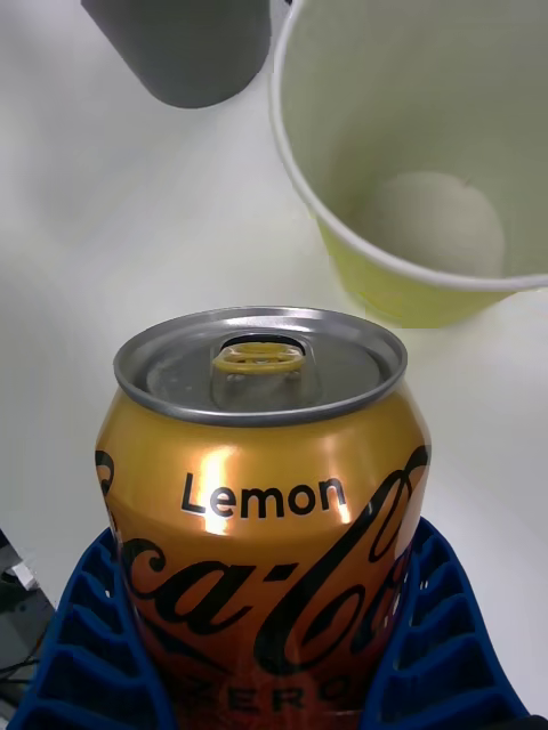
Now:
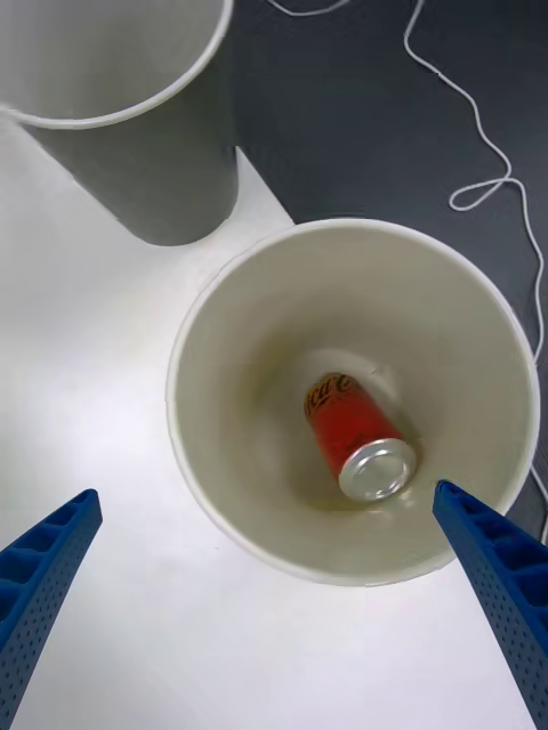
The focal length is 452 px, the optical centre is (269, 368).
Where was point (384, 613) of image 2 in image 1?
[522, 441]
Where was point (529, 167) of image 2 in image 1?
out of view
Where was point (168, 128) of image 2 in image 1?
out of view
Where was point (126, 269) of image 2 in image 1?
[168, 146]
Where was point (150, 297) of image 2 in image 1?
[199, 167]
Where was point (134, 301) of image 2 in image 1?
[183, 176]
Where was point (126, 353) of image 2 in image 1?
[187, 230]
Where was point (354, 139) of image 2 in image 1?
out of view
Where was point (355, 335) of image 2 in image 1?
[439, 140]
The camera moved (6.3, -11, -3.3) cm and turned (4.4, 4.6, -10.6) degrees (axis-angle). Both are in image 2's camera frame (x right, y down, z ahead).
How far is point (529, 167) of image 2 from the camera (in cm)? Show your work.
Match in image 1: out of view, so can't triangulate
Estimated depth ≈ 68.0 cm
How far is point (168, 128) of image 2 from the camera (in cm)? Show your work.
Match in image 1: out of view, so can't triangulate
Estimated depth ≈ 32.5 cm
